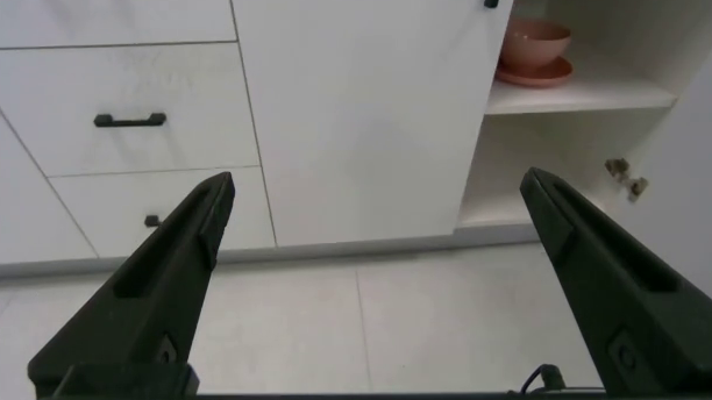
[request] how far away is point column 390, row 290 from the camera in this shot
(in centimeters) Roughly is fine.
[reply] 84
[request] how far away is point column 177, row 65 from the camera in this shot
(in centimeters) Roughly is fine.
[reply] 54
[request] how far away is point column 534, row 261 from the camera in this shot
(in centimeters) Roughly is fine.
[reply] 90
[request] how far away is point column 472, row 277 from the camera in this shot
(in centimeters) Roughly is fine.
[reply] 86
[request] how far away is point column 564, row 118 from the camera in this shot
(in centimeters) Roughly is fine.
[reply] 97
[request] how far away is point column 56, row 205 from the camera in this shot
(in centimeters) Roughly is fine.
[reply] 69
